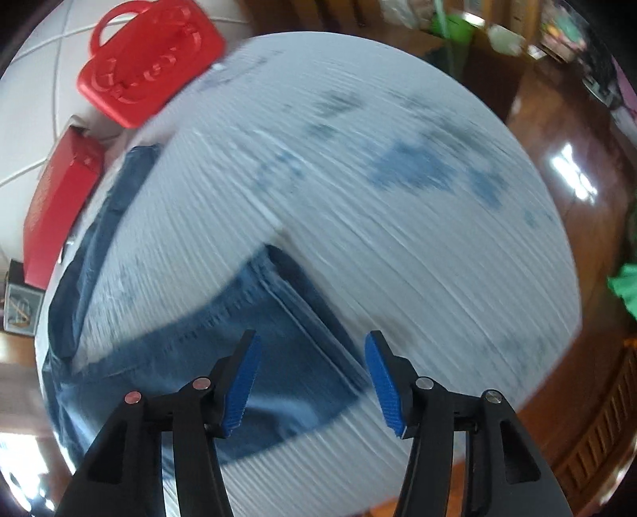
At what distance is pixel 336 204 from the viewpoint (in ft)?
0.696

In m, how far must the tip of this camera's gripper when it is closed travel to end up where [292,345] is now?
0.072

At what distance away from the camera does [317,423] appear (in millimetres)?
174

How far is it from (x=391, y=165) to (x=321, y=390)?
20.6 centimetres

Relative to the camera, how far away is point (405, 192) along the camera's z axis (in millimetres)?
196

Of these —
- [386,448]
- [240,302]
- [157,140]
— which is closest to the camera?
[386,448]

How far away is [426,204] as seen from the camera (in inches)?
7.40

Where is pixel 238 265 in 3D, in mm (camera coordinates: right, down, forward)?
(-76, -5, 228)

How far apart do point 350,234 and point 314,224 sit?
3.4 centimetres

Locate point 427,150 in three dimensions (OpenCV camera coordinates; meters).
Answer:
(0.106, -0.115, 0.198)

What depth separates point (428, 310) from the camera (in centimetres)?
17.0

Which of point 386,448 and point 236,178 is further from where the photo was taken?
point 236,178

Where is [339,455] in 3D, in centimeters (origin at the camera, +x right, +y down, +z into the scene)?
(1.9, 15.6, 16.2)

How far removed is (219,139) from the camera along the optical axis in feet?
0.943

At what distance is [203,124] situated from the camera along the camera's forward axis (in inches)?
12.37

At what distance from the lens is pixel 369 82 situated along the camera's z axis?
238 millimetres

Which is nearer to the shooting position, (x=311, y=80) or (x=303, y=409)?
(x=303, y=409)

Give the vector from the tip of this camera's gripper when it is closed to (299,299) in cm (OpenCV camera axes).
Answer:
(-1.5, -1.2, 7.3)

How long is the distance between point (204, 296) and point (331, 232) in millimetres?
144

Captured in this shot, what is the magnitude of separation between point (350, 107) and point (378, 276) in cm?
19.8

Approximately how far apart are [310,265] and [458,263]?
0.402 feet

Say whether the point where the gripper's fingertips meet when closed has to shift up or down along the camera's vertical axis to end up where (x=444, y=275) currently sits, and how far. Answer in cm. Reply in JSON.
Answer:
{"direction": "up", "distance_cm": 3.3}

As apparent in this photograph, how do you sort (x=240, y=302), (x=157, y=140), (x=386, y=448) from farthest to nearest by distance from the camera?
(x=157, y=140), (x=240, y=302), (x=386, y=448)

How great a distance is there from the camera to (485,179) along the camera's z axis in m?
0.175

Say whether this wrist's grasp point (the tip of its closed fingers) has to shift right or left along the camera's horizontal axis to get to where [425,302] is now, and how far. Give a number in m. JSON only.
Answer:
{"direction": "right", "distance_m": 0.081}

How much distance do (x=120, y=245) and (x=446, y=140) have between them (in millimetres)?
489
